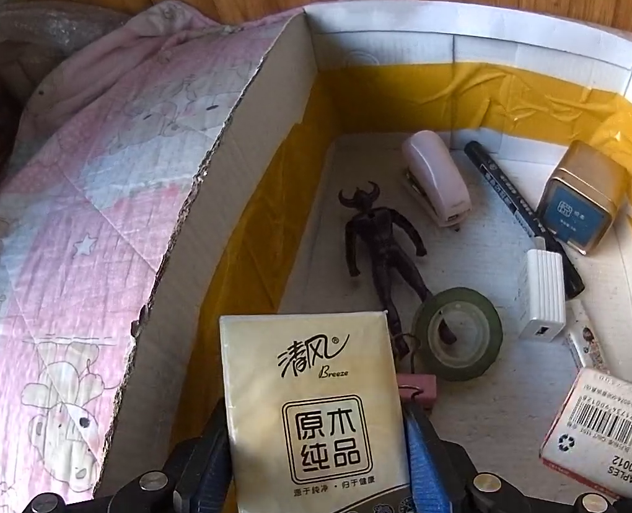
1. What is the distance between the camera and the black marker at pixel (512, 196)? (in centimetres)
From where the picture was taken, the black marker at pixel (512, 196) is about 22.9 centimetres away.
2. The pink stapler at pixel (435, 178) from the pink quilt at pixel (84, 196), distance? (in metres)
The direct distance between the pink stapler at pixel (435, 178) and the pink quilt at pixel (84, 196) works out to 0.346 metres.
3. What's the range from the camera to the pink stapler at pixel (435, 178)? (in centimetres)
Looking through the camera, the pink stapler at pixel (435, 178) is about 22.0 centimetres away.
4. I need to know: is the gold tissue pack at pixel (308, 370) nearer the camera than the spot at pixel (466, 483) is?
nope
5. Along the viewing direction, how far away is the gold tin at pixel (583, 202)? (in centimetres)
The camera sees the gold tin at pixel (583, 202) at a depth of 18.3 centimetres.
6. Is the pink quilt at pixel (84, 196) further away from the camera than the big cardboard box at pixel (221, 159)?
yep
